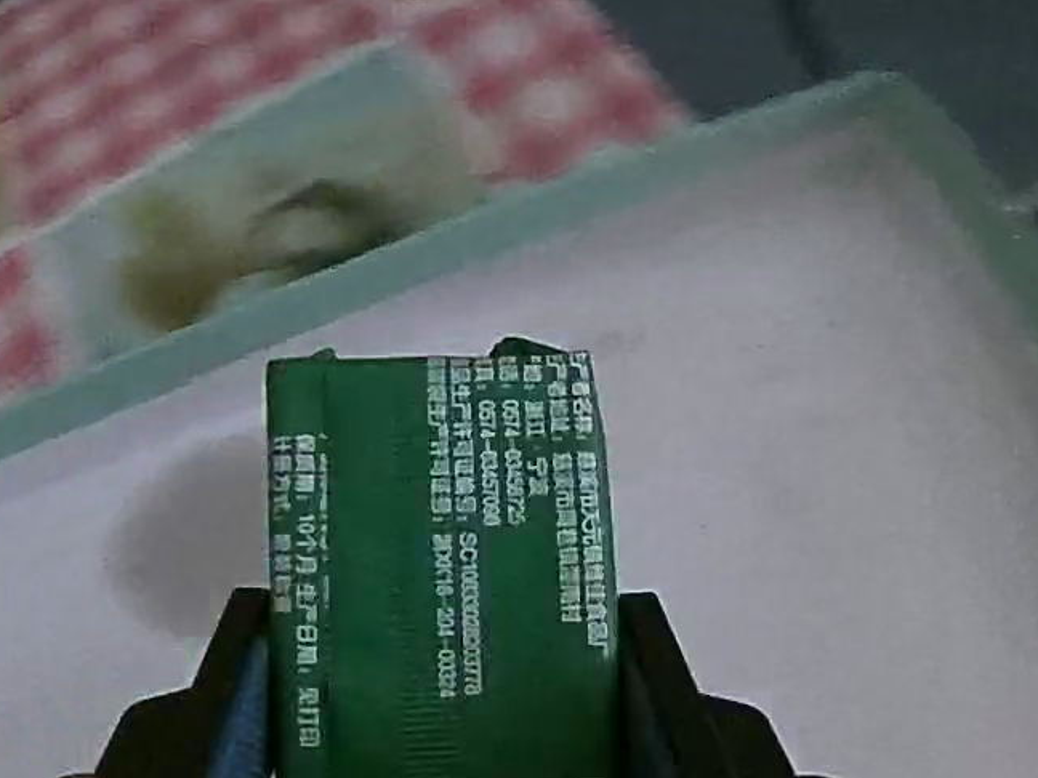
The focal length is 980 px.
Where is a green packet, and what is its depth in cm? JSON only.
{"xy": [441, 639], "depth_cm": 10.6}
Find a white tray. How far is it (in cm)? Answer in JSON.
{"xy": [974, 253], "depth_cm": 18.6}
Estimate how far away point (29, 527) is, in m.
0.22
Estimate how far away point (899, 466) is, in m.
0.18
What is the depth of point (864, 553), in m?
0.17
